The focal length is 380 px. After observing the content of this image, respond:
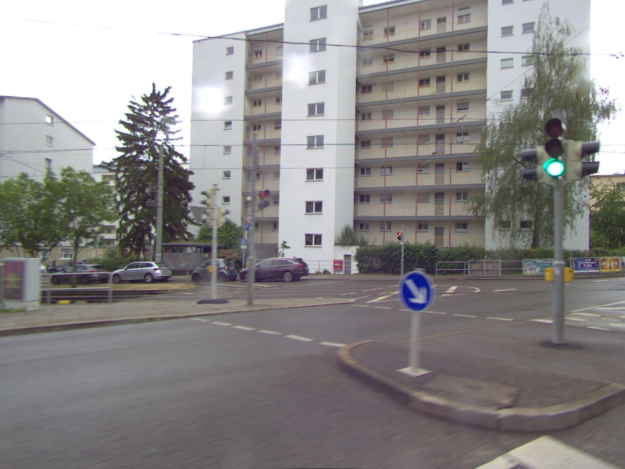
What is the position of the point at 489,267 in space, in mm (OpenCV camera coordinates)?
(10954, 1947, 23482)

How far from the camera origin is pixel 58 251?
51.8 metres

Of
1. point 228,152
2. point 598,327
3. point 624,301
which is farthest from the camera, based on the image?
point 228,152

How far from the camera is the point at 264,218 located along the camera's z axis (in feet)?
144

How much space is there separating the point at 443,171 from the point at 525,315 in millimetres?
31374

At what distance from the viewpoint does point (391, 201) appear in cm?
3856

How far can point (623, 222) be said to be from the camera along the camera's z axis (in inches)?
1987

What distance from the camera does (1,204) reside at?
23.5 m

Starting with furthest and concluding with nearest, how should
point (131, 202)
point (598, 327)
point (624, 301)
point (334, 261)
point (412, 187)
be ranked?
point (412, 187) → point (131, 202) → point (334, 261) → point (624, 301) → point (598, 327)

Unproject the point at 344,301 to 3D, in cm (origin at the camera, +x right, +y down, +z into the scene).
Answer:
(85, 168, 1006)

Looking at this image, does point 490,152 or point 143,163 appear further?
point 143,163

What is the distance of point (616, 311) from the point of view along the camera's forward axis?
8.01 metres

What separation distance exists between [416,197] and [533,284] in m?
24.0

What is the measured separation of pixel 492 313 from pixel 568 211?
76.0 feet

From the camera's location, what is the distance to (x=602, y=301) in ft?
31.4

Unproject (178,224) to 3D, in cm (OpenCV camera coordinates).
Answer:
(-1233, -87, 3590)

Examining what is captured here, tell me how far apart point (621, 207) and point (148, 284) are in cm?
5795

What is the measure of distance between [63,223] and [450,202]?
102ft

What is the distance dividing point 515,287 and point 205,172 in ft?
124

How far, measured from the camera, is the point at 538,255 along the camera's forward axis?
2321cm

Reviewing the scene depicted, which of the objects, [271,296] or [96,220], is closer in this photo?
[271,296]

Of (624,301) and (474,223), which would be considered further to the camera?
(474,223)

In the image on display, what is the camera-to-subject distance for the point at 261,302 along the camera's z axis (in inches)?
380
